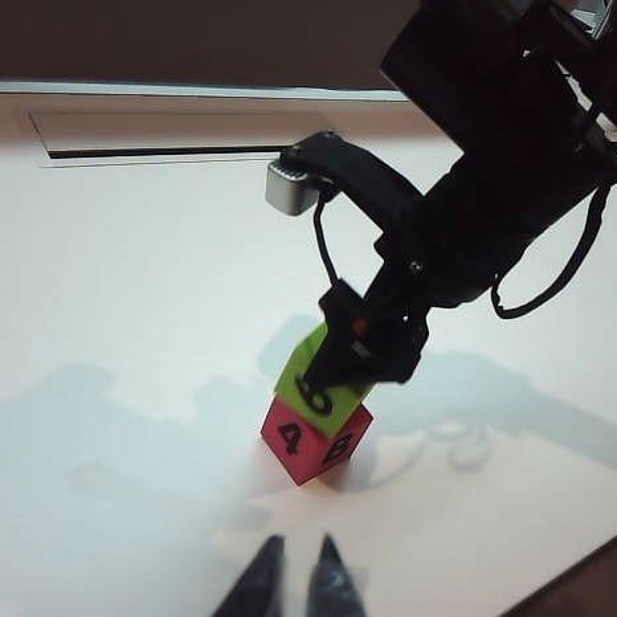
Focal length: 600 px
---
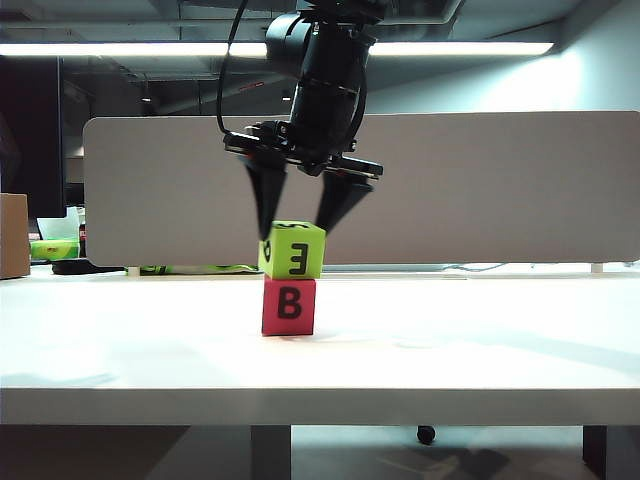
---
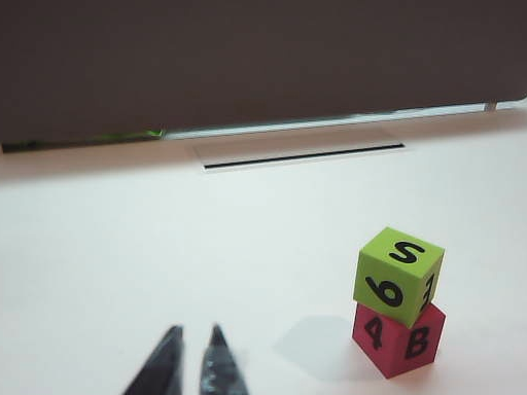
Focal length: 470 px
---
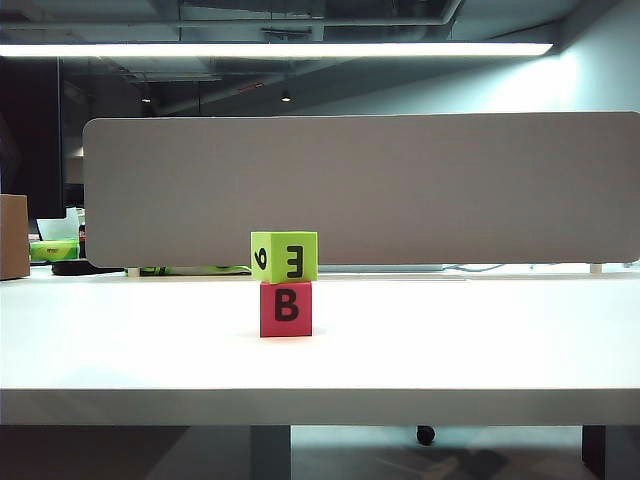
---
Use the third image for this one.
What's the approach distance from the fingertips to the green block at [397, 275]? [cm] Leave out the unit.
20.8

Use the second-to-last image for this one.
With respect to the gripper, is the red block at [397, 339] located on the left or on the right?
right

